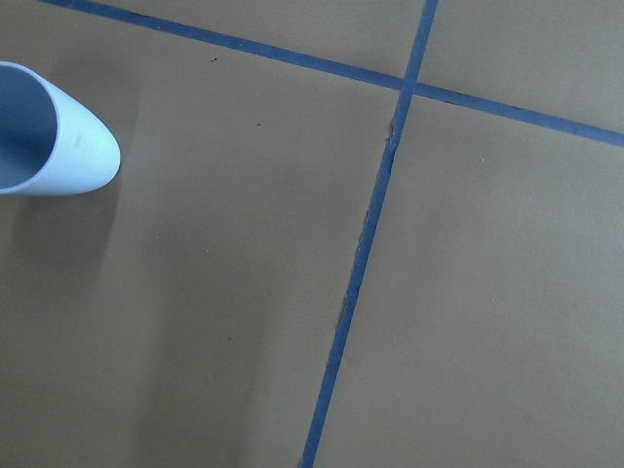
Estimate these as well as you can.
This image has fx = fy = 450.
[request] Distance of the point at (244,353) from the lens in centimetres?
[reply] about 36.3 centimeters
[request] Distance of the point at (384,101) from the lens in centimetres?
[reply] about 36.1 centimeters
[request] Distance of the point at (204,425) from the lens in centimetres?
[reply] about 36.4 centimeters
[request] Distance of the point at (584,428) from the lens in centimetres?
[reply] about 35.5 centimeters
